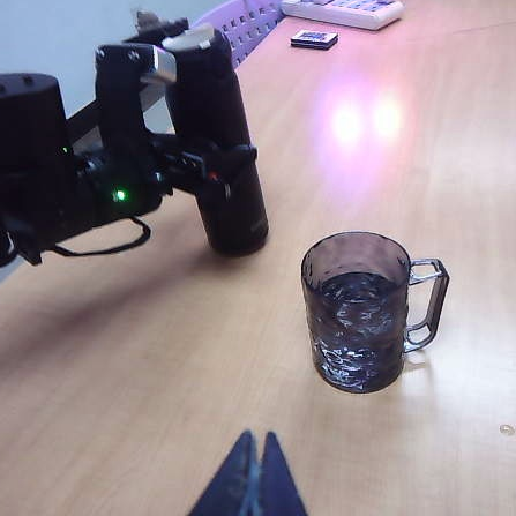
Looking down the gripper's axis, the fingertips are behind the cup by 27.9 cm.
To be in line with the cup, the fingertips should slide 5.5 cm to the right.
